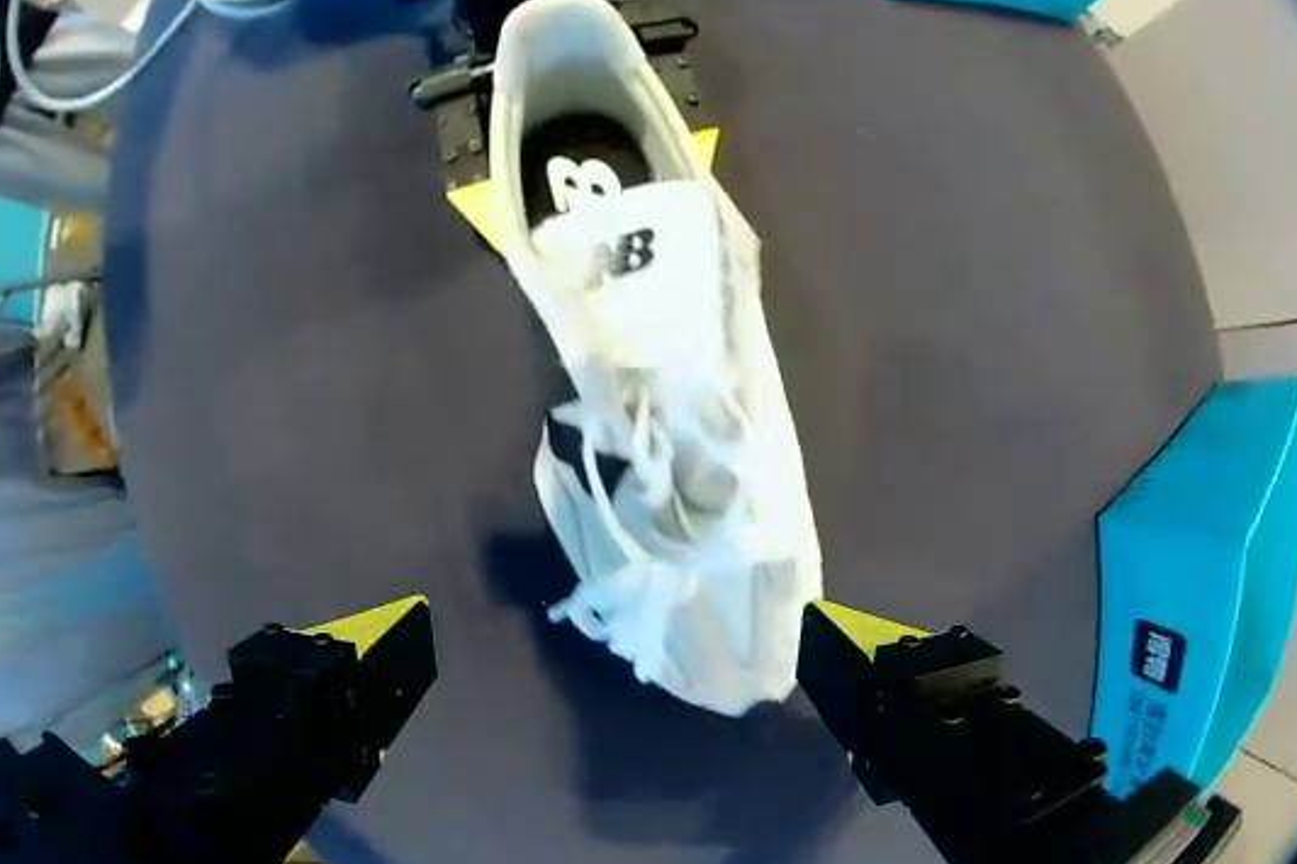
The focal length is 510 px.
<question>Which of the sneaker at [667, 468] or the insole at [575, 152] sits with a smaller gap to the image's upper border? Format: JSON</question>
<answer>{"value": "the insole"}</answer>
<question>In standard image coordinates, where y grows downward, which of the insole at [575, 152] or the sneaker at [667, 468] has the larger y value? Format: JSON</question>
<answer>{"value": "the sneaker"}</answer>
